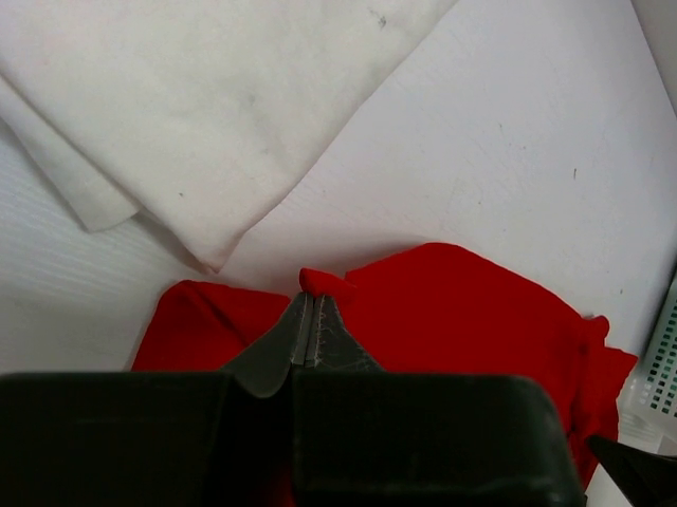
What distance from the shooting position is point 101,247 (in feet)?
0.59

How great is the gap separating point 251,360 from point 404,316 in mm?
201

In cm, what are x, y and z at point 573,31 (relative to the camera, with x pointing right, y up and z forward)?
(20.5, 19.1, 34.6)

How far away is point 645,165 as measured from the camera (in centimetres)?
47.0

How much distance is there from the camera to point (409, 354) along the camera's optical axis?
0.937ft

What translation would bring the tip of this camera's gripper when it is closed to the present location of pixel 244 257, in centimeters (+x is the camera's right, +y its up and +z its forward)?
(-4.0, 1.7, 6.9)

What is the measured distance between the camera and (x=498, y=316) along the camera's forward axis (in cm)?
33.8

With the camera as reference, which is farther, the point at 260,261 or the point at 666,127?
the point at 666,127

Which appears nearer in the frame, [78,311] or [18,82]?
[18,82]

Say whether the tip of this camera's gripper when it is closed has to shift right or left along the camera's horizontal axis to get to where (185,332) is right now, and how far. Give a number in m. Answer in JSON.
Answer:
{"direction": "left", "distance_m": 0.063}

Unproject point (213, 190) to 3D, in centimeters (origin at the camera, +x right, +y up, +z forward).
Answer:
(-5.1, 2.9, 17.9)

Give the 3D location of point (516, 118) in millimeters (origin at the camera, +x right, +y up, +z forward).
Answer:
(147, 109, 325)

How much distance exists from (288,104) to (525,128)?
0.751ft

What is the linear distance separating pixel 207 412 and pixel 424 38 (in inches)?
10.87

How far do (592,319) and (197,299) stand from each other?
0.44 m

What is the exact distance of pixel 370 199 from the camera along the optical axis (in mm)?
258

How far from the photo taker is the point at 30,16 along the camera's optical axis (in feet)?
0.48

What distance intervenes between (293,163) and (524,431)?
0.584 ft

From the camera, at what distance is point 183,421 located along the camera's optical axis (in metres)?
0.03

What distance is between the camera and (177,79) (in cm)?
17.3

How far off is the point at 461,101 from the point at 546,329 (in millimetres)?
228

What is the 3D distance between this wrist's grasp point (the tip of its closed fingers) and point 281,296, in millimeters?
84

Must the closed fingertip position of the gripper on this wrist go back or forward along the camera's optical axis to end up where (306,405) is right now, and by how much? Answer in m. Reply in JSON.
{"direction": "back", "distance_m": 0.114}

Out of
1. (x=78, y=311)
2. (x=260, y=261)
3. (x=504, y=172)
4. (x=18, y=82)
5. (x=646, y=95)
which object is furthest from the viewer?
(x=646, y=95)

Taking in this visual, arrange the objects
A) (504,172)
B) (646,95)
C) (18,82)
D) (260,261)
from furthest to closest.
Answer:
(646,95) → (504,172) → (260,261) → (18,82)

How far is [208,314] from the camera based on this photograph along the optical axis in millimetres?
199

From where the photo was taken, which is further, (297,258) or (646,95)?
(646,95)
